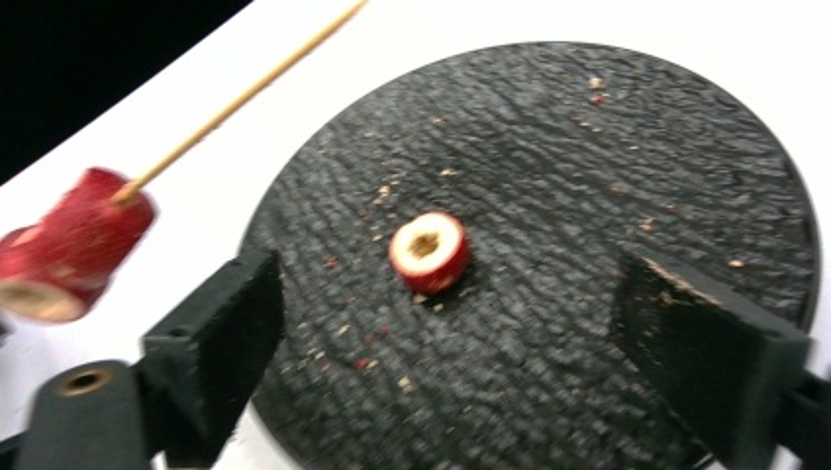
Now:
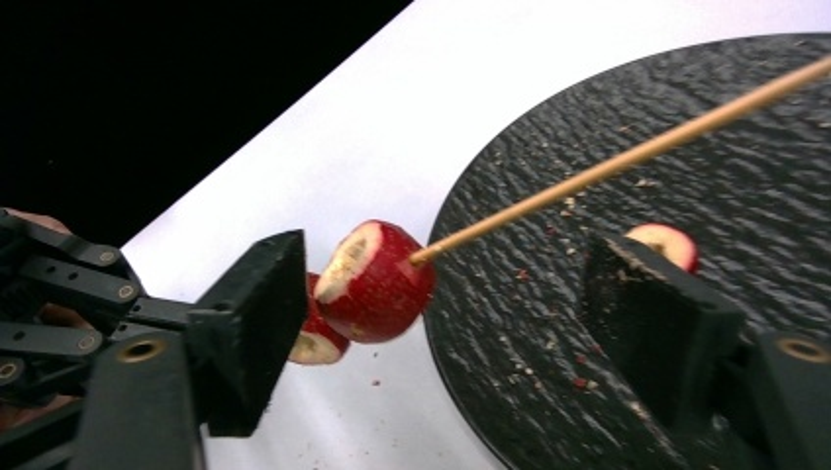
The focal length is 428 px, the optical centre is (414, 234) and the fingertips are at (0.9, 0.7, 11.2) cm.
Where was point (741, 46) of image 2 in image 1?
[533, 49]
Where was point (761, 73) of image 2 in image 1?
[546, 75]
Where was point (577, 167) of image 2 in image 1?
[394, 157]
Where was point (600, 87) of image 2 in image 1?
[422, 80]
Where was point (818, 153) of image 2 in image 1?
[577, 148]
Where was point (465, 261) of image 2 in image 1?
[281, 249]
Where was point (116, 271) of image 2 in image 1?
out of view
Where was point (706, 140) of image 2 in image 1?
[501, 133]
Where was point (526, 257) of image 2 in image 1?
[337, 244]
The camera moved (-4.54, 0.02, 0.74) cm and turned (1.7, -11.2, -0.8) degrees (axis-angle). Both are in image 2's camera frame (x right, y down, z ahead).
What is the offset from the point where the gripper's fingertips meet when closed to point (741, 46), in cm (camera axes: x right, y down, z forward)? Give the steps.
Same point in image 1: (533, 49)
Lens distortion: small
Corrected for the turn = (533, 49) rotated by (-1.7, 11.2, 0.8) degrees = (630, 52)
Parallax in x = 630 - 741 = -111 px
Pixels from centre = 630 - 414 = 216 px
Depth = (focal length × move right - pixels from centre × move ahead) / parallax = (428 × (-4.54) - 216 × 0.74) / (-111) = (-1943.12 - 159.84) / (-111) = -2102.96 / (-111) = 18.9 cm
Right of the camera ≈ 14.6 cm
Down from the camera ≈ -8.4 cm
Offset = (right, down, depth) - fingertips = (14.6, -8.4, 18.9) - (0.9, 0.7, 11.2) = (13.7, -9.1, 7.7) cm
Is that point where the fingertips would close? no
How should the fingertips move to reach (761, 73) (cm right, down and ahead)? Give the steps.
Same point in image 1: (546, 75)
Lens distortion: small
Corrected for the turn = (546, 75) rotated by (-1.7, 11.2, 0.8) degrees = (645, 79)
Parallax in x = 645 - 761 = -116 px
Pixels from centre = 645 - 414 = 231 px
Depth = (focal length × move right - pixels from centre × move ahead) / parallax = (428 × (-4.54) - 231 × 0.74) / (-116) = (-1943.12 - 170.94) / (-116) = -2114.06 / (-116) = 18.2 cm
Right of the camera ≈ 14.9 cm
Down from the camera ≈ -6.9 cm
Offset = (right, down, depth) - fingertips = (14.9, -6.9, 18.2) - (0.9, 0.7, 11.2) = (14.0, -7.6, 7.0) cm
Is that point where the fingertips would close? no
